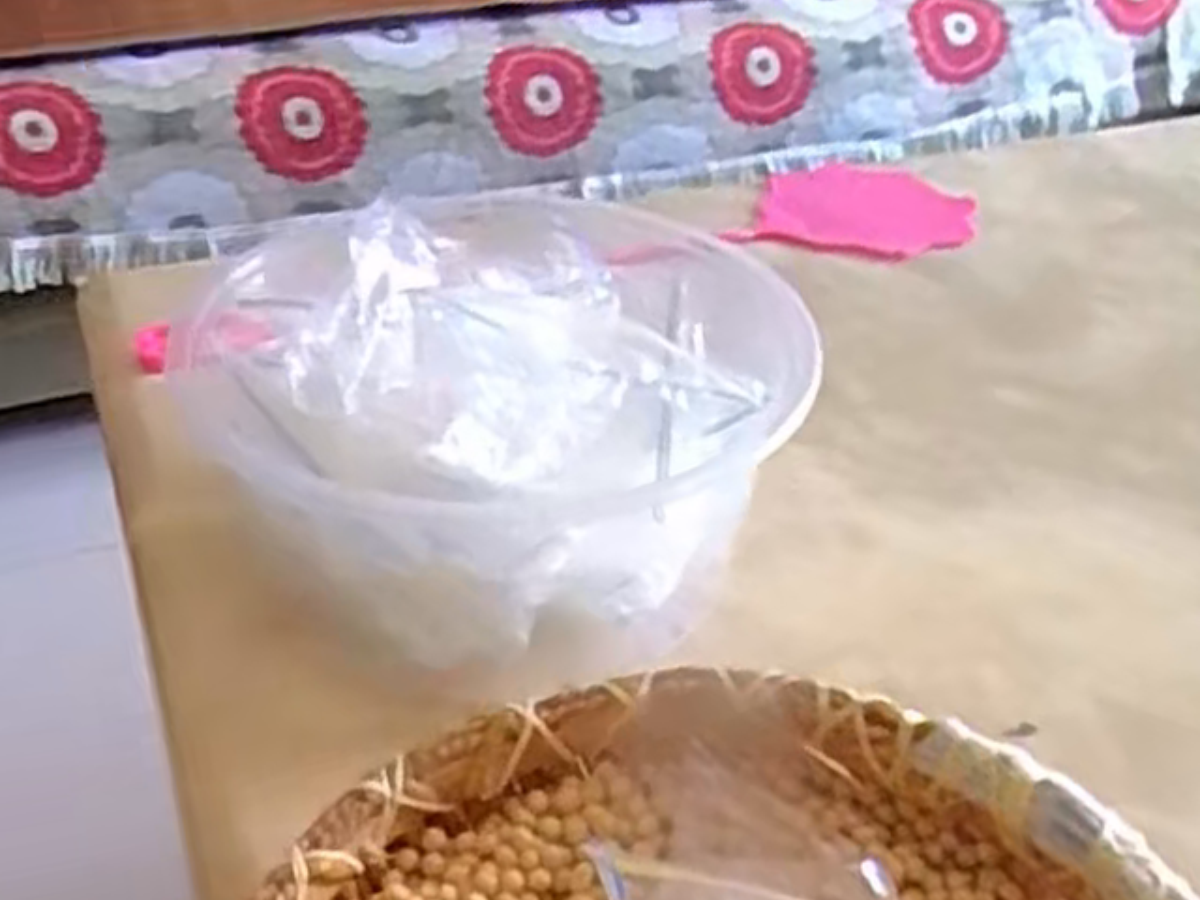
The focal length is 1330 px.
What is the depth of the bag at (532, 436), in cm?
51.1
